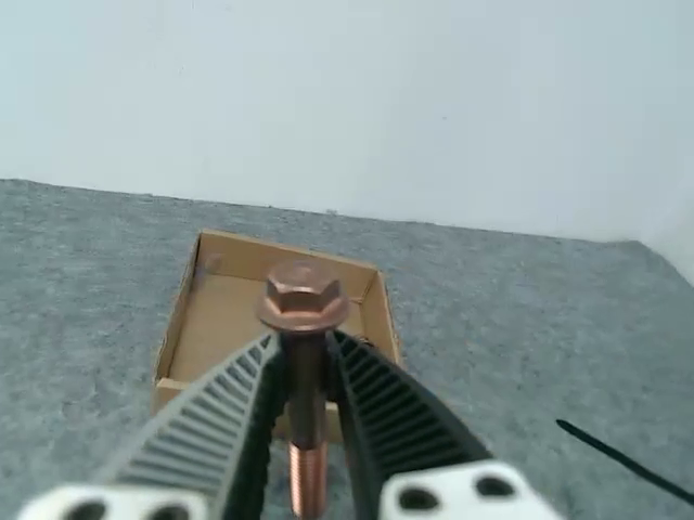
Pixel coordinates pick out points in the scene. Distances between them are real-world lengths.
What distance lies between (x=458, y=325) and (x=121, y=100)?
34.7cm

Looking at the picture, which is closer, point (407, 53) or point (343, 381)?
point (343, 381)

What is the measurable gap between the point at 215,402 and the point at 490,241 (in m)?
0.495

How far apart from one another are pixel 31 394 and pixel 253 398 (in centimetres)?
24.7

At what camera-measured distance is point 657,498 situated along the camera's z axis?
33.7 centimetres

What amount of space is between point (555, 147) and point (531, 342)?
0.234 meters

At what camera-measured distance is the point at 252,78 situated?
426 millimetres

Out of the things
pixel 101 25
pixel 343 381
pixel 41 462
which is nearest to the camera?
pixel 343 381

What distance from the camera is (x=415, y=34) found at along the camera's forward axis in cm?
42.9

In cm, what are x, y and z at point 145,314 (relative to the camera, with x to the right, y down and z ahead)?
(-14.0, 3.6, 33.9)

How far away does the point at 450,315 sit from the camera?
43.8 centimetres

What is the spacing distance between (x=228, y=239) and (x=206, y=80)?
145 millimetres

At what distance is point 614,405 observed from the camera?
0.400m

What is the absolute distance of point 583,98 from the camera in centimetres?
50.7

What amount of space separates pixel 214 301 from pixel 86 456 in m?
0.140

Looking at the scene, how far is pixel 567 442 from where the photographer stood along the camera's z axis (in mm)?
359

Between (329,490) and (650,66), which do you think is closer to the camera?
(329,490)

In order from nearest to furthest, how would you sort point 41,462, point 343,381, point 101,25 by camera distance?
point 343,381, point 41,462, point 101,25

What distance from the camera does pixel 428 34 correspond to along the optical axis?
0.431 meters

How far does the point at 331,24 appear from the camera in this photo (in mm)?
410

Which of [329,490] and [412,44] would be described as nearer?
[329,490]

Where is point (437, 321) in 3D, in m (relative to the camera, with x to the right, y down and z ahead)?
(0.078, 0.051, 0.427)

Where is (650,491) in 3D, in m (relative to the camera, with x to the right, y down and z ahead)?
(0.212, 0.160, 0.342)
